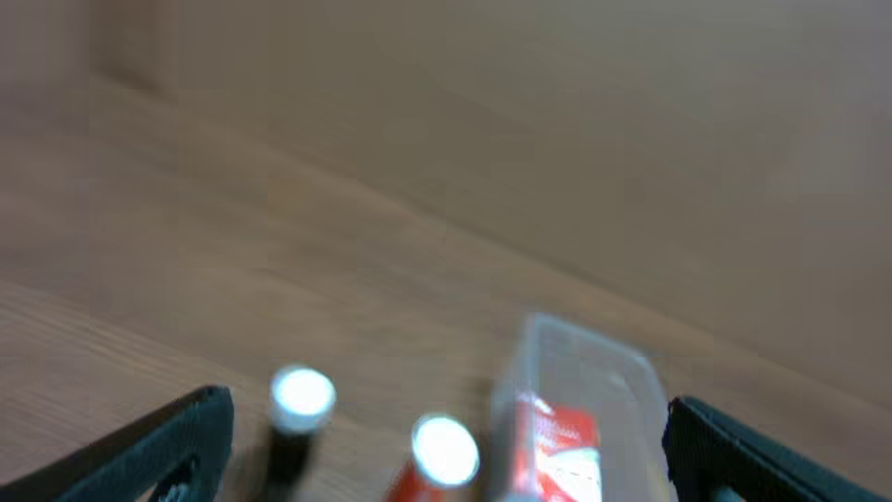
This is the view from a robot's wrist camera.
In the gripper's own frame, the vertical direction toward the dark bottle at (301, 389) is down.
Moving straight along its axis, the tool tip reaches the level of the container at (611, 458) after 231 mm.
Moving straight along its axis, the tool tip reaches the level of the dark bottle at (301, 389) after 132 mm.
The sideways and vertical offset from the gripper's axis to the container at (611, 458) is 157 mm to the right and 296 mm down.
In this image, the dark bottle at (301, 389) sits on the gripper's left.
